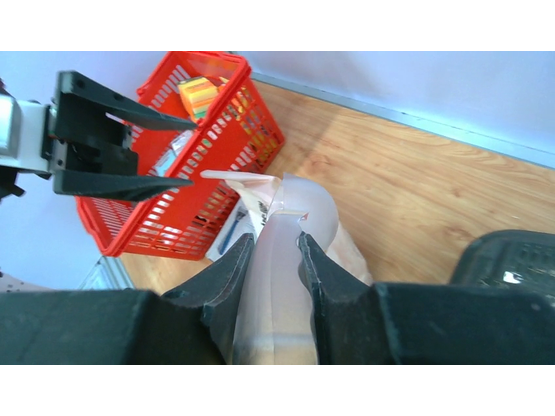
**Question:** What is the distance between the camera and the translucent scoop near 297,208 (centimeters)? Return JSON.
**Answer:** {"result_cm": 17.4}

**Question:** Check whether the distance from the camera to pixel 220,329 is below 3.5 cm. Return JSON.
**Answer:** {"result": false}

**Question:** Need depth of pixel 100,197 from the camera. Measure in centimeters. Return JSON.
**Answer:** {"result_cm": 27.8}

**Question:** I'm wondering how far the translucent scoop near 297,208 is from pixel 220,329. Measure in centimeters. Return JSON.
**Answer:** {"result_cm": 11.1}

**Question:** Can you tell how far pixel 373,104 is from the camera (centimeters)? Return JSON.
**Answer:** {"result_cm": 63.2}

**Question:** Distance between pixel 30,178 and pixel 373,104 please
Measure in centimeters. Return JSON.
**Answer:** {"result_cm": 86.1}

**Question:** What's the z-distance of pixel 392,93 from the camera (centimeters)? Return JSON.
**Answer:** {"result_cm": 56.4}

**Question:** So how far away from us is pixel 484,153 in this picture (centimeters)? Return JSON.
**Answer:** {"result_cm": 47.2}

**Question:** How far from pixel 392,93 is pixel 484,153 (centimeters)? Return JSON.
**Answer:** {"result_cm": 20.4}

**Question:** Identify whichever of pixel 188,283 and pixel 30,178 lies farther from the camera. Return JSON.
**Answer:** {"result": "pixel 30,178"}

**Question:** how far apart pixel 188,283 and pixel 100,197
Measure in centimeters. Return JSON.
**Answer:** {"result_cm": 24.7}

